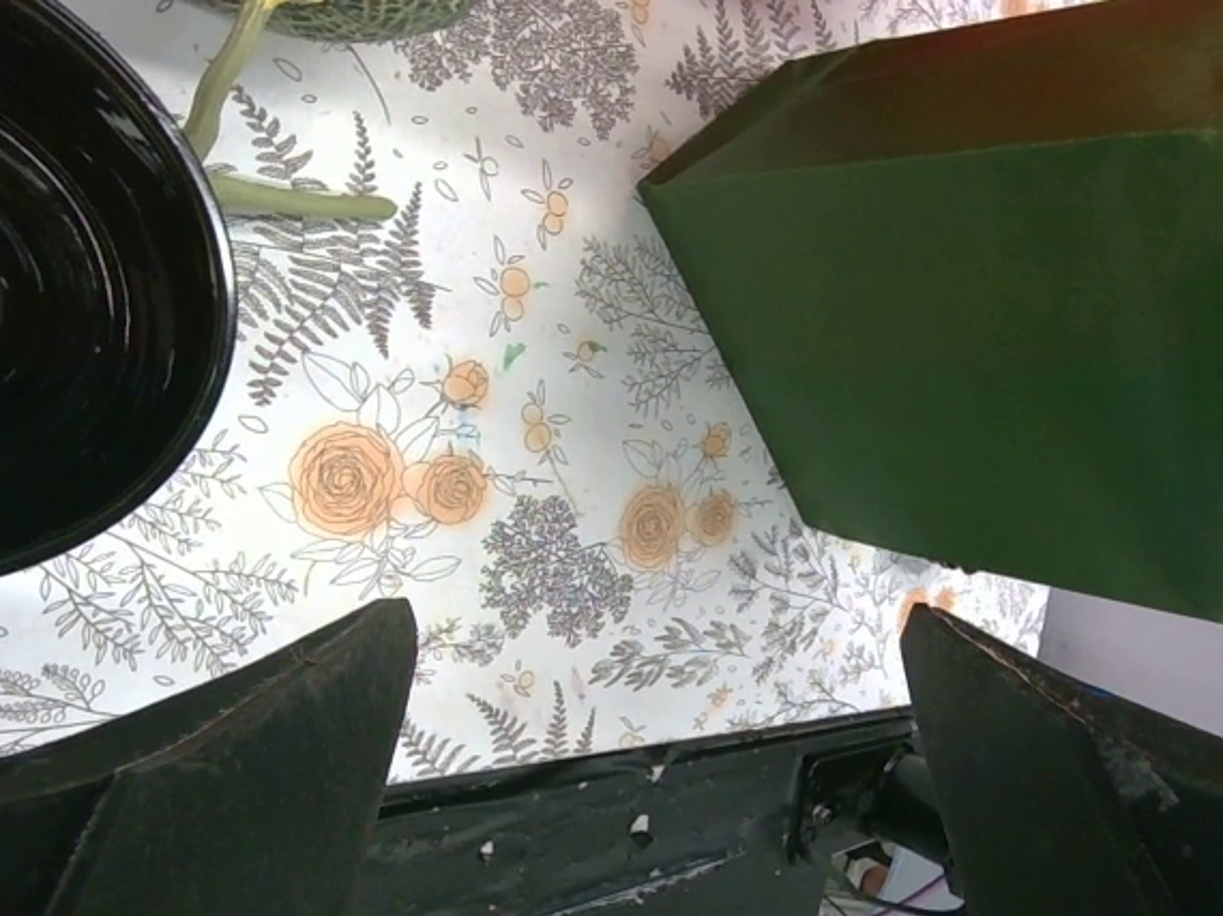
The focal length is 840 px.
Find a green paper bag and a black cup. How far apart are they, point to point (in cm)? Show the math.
Green paper bag: at (1030, 273), depth ~ 25.7 cm
Black cup: at (114, 256), depth ~ 16.0 cm
Difference in the image plane ~ 22.0 cm
Depth difference = 25.7 - 16.0 = 9.7 cm
Straight-line distance = sqrt(difference in the image plane**2 + depth difference**2) = sqrt(22.0**2 + 9.7**2) = 24.0 cm
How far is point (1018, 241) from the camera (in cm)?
25.2
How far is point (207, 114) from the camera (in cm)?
20.3
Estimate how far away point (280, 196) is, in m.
0.255
